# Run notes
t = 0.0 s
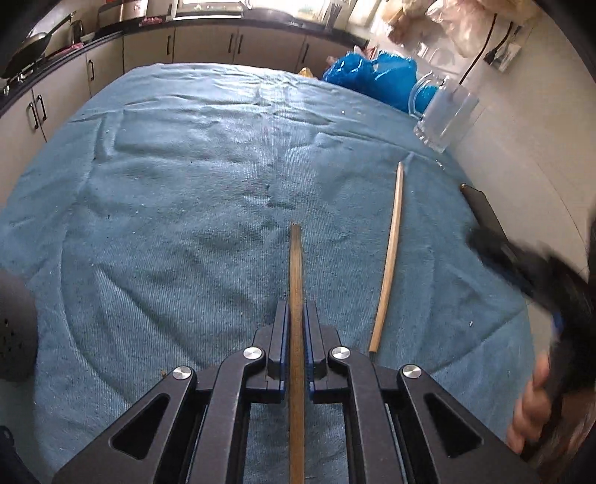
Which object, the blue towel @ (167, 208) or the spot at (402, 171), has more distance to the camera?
the spot at (402, 171)
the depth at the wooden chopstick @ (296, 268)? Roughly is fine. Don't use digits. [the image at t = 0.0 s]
one hundred forty millimetres
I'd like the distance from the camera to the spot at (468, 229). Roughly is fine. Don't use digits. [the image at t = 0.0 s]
two hundred forty-nine millimetres
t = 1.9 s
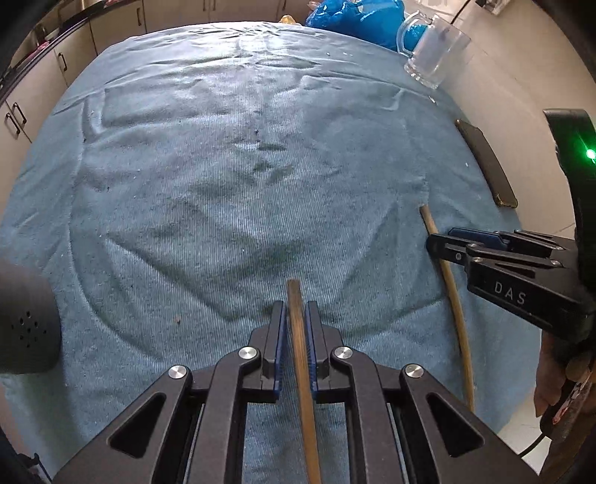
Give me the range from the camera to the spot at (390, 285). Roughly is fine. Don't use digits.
one hundred forty-nine millimetres
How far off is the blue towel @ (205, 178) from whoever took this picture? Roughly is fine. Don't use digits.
one hundred forty-four millimetres
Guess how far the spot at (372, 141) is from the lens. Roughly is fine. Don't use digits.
one hundred ninety-three millimetres
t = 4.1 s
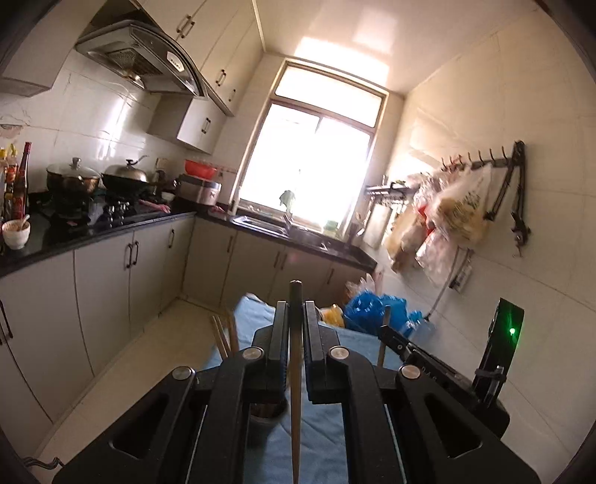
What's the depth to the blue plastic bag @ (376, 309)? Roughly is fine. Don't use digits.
one thousand twelve millimetres
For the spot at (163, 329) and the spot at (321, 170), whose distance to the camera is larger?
the spot at (321, 170)
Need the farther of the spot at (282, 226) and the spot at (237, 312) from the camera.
the spot at (282, 226)
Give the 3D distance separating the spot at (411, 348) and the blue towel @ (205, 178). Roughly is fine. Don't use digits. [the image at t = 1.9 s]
one hundred eighty-eight millimetres
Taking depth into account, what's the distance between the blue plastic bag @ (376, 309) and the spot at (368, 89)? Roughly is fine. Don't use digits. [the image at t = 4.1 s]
two thousand three hundred two millimetres
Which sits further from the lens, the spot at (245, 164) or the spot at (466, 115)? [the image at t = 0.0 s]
the spot at (466, 115)
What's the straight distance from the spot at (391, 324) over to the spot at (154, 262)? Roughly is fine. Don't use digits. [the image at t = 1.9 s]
one hundred fifty-eight millimetres
